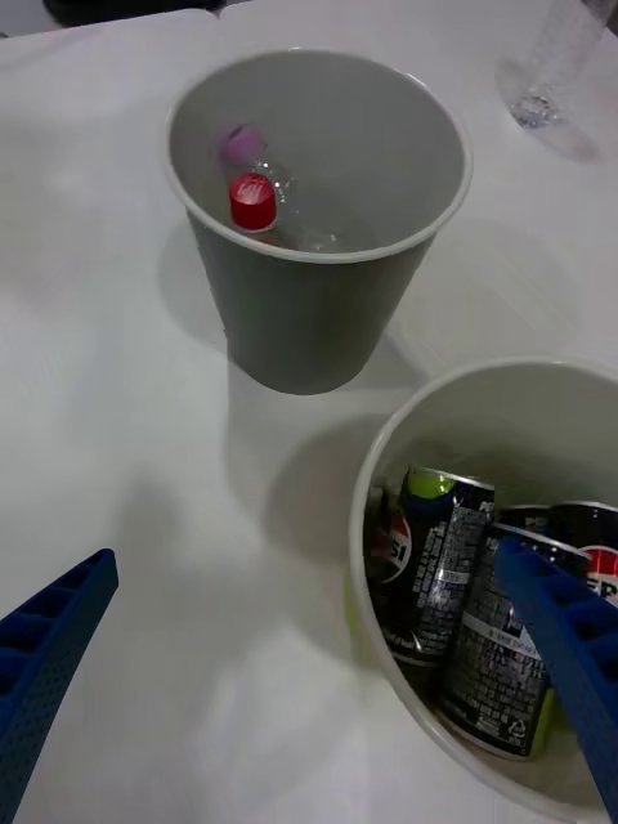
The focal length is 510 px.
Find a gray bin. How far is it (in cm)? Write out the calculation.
Location: (310, 335)
Edges: (281, 51), (377, 342)
Apparent size = sqrt((377 - 281)^2 + (342 - 51)^2) = 306 px
Real size ≈ 23.6 cm
Distance from the camera = focal length * real size / apparent size = 510 * 23.6 / 306 = 39.3 cm
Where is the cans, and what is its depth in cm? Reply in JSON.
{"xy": [444, 554], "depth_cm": 27.0}
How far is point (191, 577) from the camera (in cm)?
42.8
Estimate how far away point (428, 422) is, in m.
0.295
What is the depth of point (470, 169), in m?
0.331
